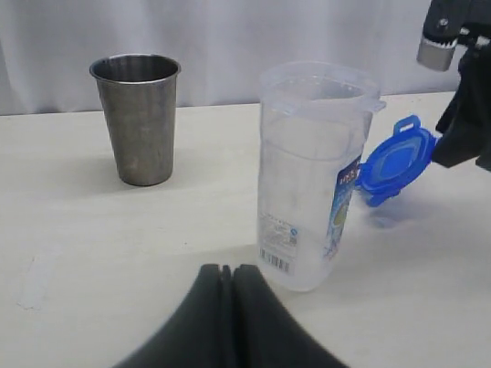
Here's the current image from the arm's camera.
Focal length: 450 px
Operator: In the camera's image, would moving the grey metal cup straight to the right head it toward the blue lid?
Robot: yes
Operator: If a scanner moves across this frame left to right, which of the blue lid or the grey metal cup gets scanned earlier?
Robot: the grey metal cup
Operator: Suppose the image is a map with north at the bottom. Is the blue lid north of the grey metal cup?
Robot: yes
